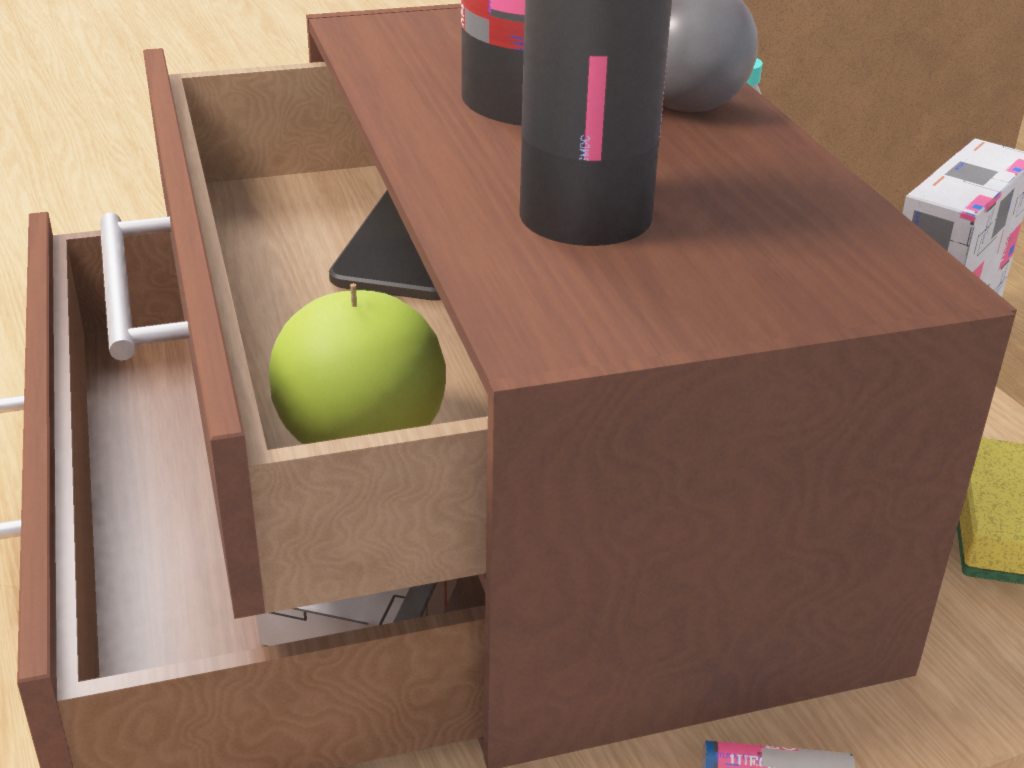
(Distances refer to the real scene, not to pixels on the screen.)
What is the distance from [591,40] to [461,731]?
304 millimetres

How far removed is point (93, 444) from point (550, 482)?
1.205ft

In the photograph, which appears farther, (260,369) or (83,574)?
(260,369)

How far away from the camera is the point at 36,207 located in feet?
3.40

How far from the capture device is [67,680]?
0.52 meters

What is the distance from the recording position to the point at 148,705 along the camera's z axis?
0.52m

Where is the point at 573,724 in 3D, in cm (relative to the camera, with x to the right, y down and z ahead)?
(2.8, 15.2, 58.4)

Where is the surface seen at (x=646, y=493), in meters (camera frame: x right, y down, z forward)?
(0.053, 0.044, 0.519)

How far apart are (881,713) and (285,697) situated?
0.920ft

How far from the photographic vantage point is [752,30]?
0.66m

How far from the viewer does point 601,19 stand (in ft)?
1.67

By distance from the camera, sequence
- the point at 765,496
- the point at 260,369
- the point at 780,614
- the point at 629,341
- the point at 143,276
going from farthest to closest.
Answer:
the point at 143,276, the point at 260,369, the point at 780,614, the point at 765,496, the point at 629,341

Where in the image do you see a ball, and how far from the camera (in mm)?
[708, 53], 648 mm

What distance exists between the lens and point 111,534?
696mm

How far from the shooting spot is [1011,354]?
2.17m

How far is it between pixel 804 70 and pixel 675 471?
4.787ft

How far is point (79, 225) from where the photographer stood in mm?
1013

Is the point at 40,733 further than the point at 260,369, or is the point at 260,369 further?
the point at 260,369
